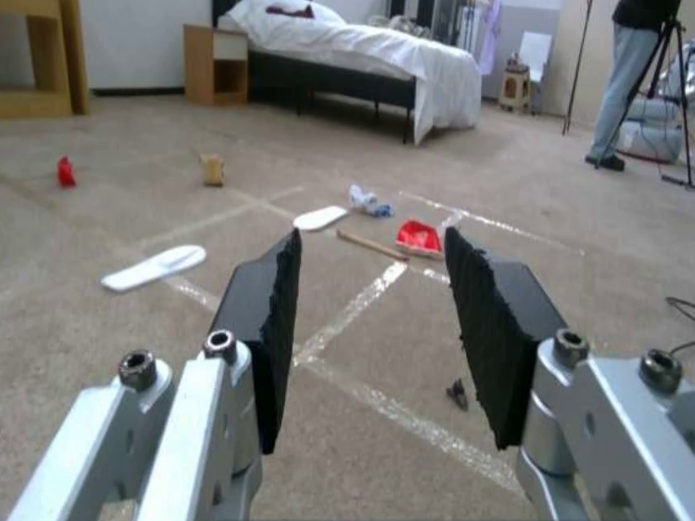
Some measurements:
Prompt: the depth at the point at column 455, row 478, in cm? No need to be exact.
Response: 63 cm

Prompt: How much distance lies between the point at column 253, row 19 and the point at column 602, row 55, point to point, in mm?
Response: 4445 mm

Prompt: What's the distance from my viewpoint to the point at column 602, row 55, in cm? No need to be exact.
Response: 509 cm

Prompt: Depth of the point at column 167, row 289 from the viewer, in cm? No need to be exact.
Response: 97 cm

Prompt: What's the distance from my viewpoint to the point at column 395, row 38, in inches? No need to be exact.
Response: 110 in

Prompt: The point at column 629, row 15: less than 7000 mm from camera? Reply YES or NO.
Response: YES

